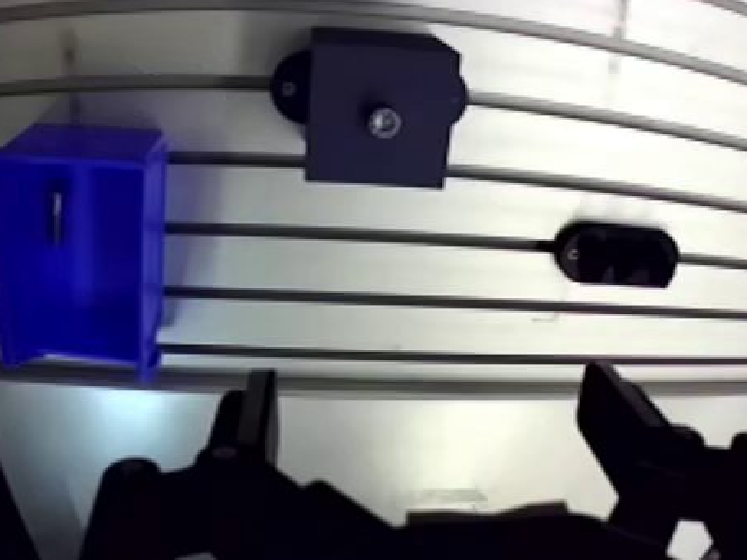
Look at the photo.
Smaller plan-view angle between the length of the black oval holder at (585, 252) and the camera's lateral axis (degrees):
3
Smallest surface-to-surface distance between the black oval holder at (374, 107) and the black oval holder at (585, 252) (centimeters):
13
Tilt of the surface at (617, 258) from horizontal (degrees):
68
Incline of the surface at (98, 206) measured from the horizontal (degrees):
1
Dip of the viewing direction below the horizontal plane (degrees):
61
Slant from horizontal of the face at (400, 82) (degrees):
1
